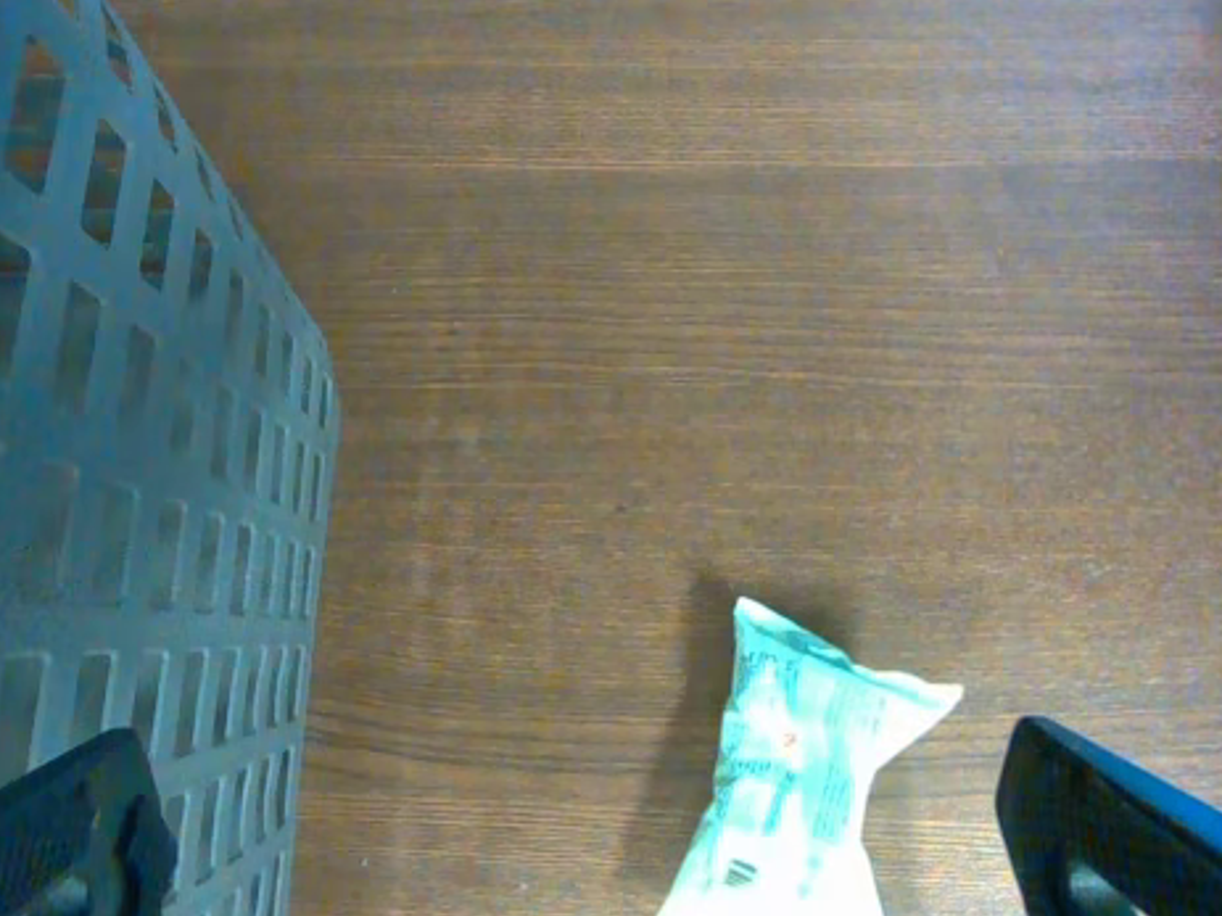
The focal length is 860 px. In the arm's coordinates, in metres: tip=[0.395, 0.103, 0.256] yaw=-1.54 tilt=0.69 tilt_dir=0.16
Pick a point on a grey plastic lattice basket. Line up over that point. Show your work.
Grey plastic lattice basket: at (85, 574)
Where the gripper would land: (647, 699)
Error right in the picture ≈ -0.109 m
Error up in the picture ≈ 0.028 m
Picture right, in the arm's axes = (cos(yaw), sin(yaw)) = (cos(-1.54), sin(-1.54)) = (0.031, -1.000)
Picture up, in the arm's axes = (-sin(yaw), cos(yaw)) = (1.000, 0.031)
Move = error right × picture right + error up × picture up = -0.109 × (0.031, -1.000) + 0.028 × (1.000, 0.031) = (0.025, 0.110) m
Target = tip + move = (0.395, 0.103) + (0.025, 0.110) = (0.420, 0.213) m
Length of the move = √(0.025² + 0.110²) = 0.113 m
Lined up before moving (within 0.02 m)? 0.113 ≥ 0.02, so no
